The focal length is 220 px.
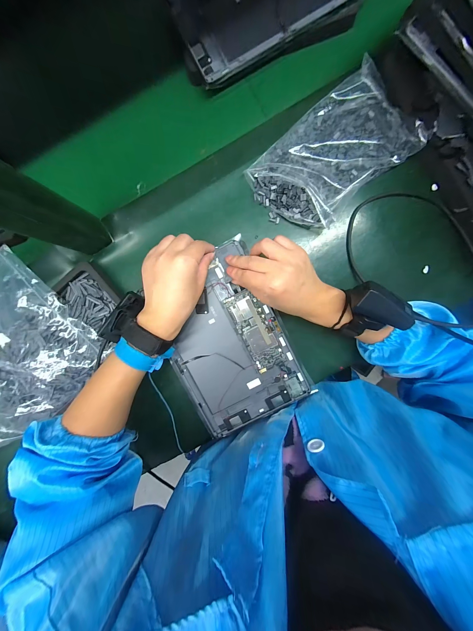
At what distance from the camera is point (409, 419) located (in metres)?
0.239

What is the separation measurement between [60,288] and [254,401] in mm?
339

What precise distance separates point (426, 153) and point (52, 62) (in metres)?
0.655

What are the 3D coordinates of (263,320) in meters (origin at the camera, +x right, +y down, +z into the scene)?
(0.040, 0.008, 0.329)

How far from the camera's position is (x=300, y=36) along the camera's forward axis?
30.0 cm

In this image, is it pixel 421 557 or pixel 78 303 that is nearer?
pixel 421 557

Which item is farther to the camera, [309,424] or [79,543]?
[309,424]

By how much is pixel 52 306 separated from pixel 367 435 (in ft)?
1.459

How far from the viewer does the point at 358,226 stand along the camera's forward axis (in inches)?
13.42

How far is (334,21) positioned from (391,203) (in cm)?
25.0

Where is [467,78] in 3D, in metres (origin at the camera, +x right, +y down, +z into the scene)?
(0.248, -0.254, 0.238)

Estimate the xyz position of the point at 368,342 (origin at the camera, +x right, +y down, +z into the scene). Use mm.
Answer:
(185, 37, 311)

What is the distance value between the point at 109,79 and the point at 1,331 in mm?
533

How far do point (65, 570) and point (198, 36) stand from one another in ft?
2.001

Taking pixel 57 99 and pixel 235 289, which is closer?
pixel 235 289

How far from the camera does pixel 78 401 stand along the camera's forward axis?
0.252m

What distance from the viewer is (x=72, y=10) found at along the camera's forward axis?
1.266 feet

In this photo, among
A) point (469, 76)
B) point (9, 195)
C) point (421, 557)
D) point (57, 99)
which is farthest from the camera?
point (57, 99)

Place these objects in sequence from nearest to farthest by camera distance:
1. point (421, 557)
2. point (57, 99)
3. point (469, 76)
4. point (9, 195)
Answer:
1. point (421, 557)
2. point (9, 195)
3. point (469, 76)
4. point (57, 99)

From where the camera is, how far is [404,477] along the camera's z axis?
0.201 metres

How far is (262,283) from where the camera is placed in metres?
0.262

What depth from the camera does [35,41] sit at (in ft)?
1.252

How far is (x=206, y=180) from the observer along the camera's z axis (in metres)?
0.329
